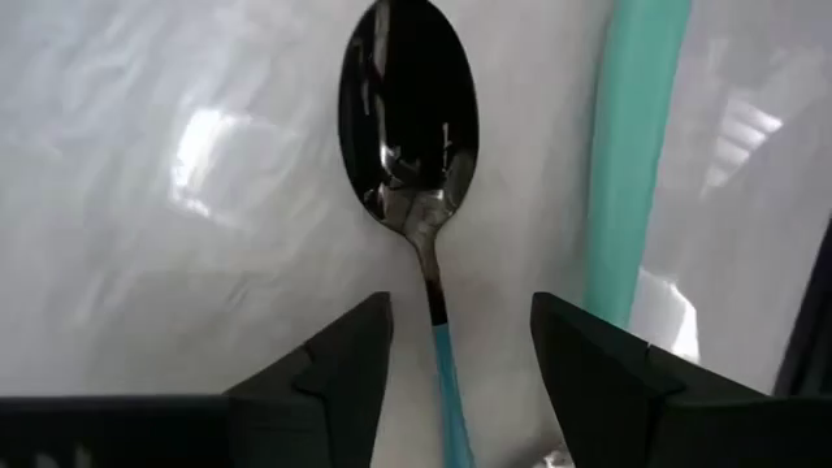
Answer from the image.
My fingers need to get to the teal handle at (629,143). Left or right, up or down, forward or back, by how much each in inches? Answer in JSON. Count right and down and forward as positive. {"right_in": 1.8, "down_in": -1.6, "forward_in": 0.7}
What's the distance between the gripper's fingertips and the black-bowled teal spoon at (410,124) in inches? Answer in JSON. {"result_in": 1.9}
